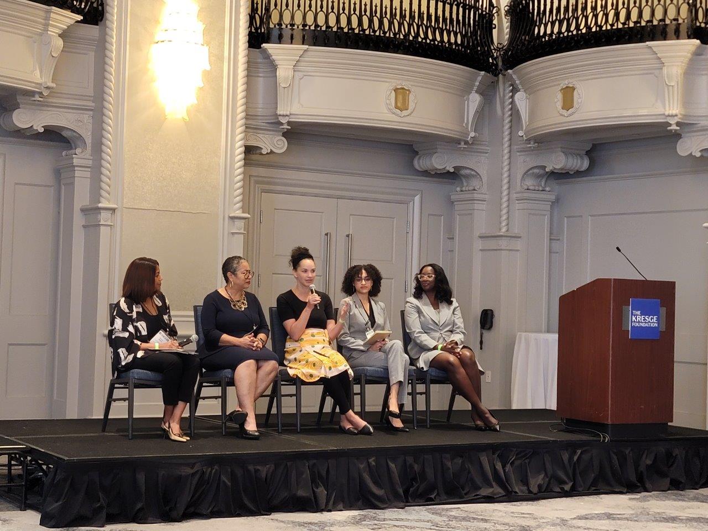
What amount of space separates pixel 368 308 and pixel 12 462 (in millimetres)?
2238

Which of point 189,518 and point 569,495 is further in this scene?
point 569,495

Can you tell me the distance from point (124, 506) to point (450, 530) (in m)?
1.46

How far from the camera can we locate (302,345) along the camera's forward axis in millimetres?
6035

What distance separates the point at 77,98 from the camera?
7.13 metres

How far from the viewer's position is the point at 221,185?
24.2 feet

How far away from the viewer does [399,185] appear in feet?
29.5

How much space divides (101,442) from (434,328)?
7.46ft

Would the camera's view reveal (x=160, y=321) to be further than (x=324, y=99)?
No

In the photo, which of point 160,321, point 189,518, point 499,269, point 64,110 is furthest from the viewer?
point 499,269

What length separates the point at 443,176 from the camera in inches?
361

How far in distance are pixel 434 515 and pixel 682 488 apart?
1.81m

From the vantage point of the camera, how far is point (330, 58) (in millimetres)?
7746

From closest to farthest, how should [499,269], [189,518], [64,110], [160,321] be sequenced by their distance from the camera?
[189,518] < [160,321] < [64,110] < [499,269]

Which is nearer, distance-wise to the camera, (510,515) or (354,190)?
(510,515)

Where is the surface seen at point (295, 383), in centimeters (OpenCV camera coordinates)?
(-33, 68, 600)

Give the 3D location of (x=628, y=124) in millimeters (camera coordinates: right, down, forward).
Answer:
(1980, -1019, 7562)

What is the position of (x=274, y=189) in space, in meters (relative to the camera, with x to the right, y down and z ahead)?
(-0.64, -0.61, 8.42)

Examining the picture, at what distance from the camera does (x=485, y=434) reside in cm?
603

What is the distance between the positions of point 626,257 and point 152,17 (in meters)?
4.02

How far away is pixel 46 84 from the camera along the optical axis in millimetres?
6816

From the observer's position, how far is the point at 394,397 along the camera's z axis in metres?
6.08

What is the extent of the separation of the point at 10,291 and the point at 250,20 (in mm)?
2612
